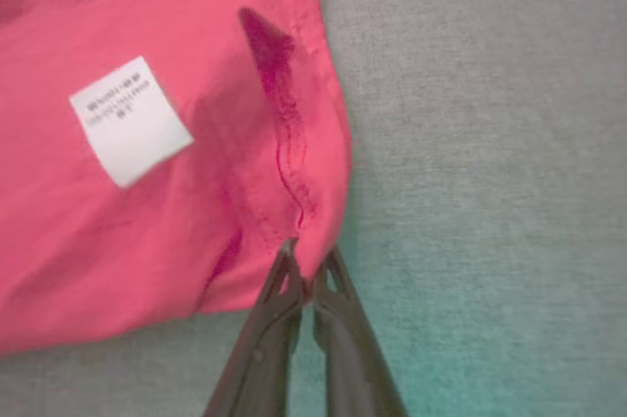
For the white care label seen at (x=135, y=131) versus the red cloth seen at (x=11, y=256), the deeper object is the red cloth.
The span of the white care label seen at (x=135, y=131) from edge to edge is 25 millimeters.
